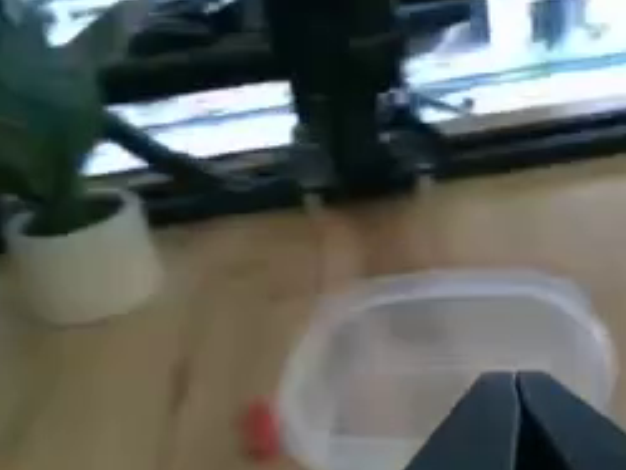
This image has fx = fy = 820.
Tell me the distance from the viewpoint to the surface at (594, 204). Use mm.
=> 701 millimeters
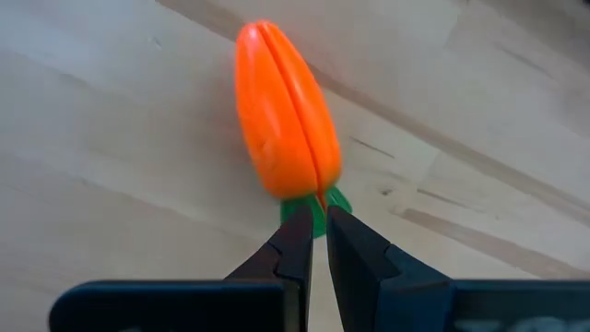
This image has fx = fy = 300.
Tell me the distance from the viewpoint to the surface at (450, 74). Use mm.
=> 146 millimeters
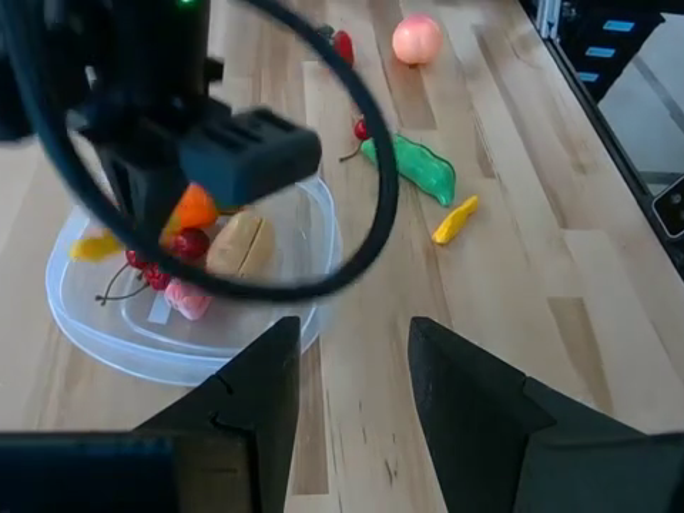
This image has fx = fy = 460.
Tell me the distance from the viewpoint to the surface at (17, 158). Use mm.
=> 365 millimeters
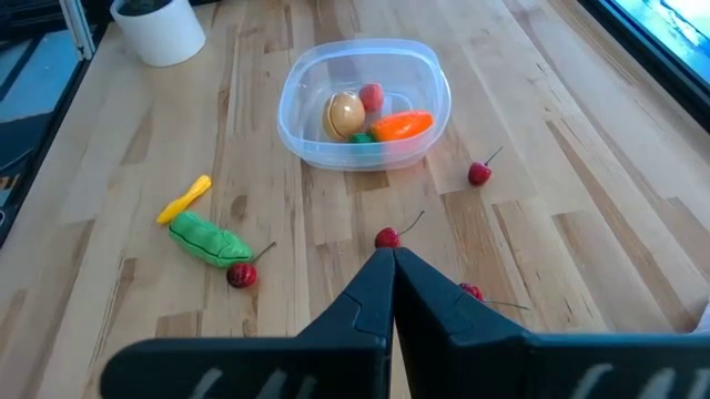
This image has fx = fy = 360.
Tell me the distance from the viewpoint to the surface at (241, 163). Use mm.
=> 408 millimeters
